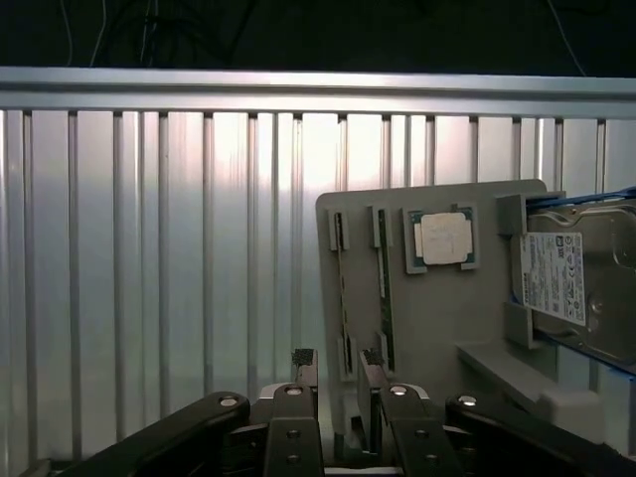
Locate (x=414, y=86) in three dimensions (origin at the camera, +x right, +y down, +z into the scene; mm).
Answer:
(88, -141, 350)

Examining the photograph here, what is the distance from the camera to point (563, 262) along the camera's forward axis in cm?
27.0

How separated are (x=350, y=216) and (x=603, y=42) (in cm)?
135.9

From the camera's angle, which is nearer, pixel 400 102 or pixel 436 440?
pixel 436 440

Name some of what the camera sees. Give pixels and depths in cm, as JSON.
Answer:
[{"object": "processor", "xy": [441, 239], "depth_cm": 33.3}, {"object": "hard drive", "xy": [572, 278], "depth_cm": 26.2}, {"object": "ram", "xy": [342, 289], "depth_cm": 34.2}, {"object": "grey holder", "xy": [437, 339], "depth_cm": 34.9}]

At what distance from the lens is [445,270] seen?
347 mm

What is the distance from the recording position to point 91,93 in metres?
0.34

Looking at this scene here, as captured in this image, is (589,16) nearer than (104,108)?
No

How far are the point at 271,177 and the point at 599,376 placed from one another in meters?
0.36

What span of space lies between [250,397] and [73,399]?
0.526ft

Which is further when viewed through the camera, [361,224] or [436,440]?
[361,224]

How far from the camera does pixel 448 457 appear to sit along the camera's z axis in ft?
0.25

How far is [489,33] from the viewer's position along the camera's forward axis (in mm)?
1184

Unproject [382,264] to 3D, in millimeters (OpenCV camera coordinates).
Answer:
(56, 18, 335)

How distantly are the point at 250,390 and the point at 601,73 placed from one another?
4.706 ft

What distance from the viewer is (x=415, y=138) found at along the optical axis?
0.35 meters

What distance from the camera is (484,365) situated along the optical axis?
299 millimetres

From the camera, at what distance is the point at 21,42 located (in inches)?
46.95
